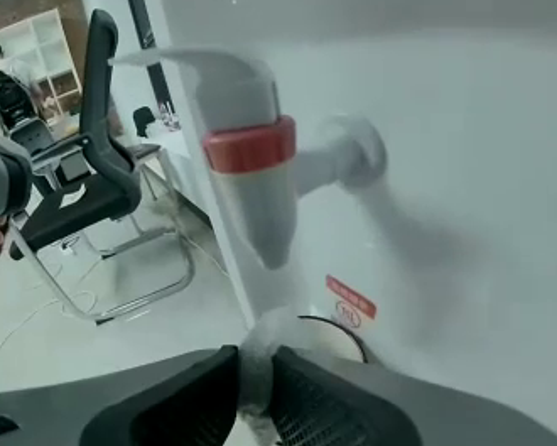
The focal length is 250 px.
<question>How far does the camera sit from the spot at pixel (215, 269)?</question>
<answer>102.6 cm</answer>
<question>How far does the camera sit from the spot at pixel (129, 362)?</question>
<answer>70.4 cm</answer>
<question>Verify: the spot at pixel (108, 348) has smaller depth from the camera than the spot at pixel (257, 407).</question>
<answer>no</answer>
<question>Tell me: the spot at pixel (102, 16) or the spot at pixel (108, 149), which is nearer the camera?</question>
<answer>the spot at pixel (102, 16)</answer>
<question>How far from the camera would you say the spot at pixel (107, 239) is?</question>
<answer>132.0 cm</answer>
